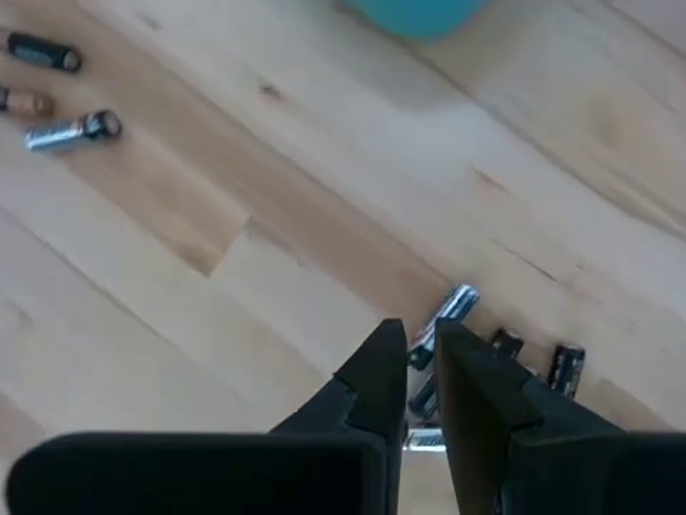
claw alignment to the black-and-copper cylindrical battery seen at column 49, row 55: 183 mm to the left; 73 mm up
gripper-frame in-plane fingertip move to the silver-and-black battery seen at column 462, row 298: 33 mm to the right; 39 mm down
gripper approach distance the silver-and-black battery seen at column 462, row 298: 109 mm
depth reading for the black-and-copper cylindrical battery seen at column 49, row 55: 246 mm
